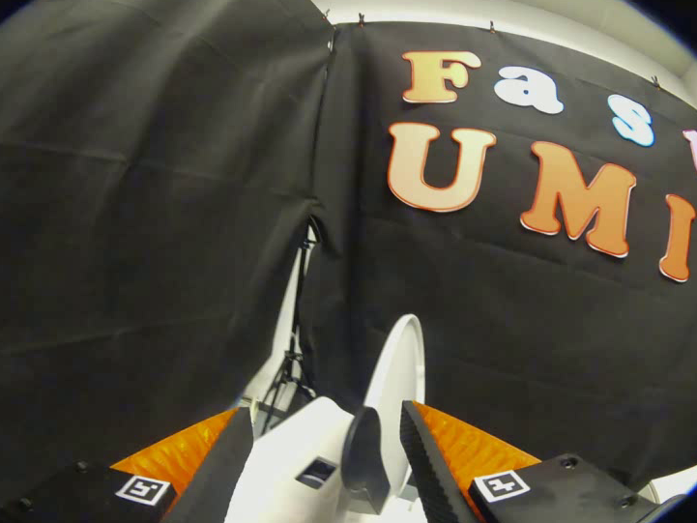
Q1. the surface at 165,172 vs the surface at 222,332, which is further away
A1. Looks like the surface at 222,332.

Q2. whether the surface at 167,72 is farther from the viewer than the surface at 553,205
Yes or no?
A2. no

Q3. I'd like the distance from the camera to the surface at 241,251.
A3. Its depth is about 0.916 metres.

